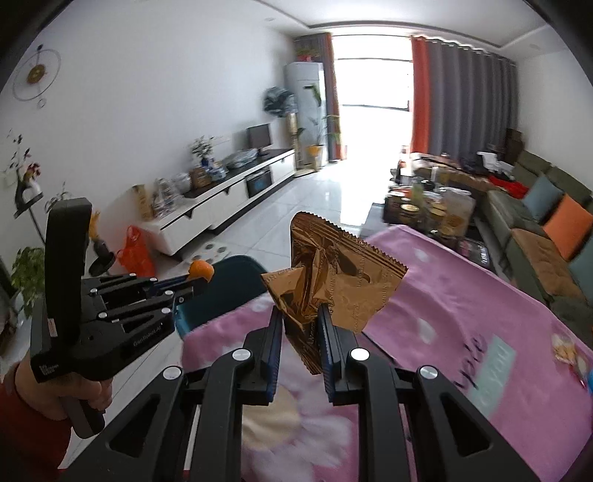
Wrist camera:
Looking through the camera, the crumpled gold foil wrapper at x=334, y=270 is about 0.13 metres away.
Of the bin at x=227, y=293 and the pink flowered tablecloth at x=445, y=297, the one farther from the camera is the bin.
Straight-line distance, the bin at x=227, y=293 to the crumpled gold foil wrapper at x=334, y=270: 0.41 metres.
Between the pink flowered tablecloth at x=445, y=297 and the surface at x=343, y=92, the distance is 3.95 metres.
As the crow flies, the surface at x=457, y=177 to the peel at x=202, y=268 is 2.35 metres.
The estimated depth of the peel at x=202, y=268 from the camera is 0.21 metres.
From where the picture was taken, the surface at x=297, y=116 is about 2.83 metres away.
